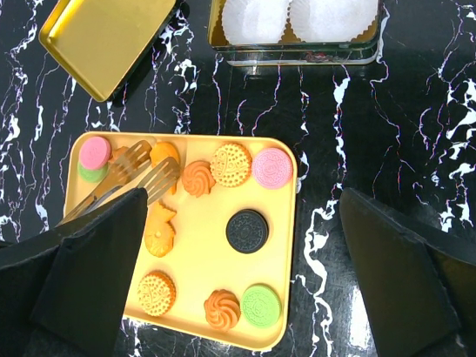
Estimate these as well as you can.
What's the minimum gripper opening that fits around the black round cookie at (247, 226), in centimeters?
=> Close to 4.7 cm.
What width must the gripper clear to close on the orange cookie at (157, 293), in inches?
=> Best guess: 1.9 in.
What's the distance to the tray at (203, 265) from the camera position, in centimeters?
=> 38.7 cm or so.
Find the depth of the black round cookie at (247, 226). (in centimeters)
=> Roughly 36.1 cm from the viewpoint.
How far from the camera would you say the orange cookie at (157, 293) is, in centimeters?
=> 39.2 cm or so.
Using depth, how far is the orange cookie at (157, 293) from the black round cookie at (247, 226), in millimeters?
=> About 138 mm, straight-line.
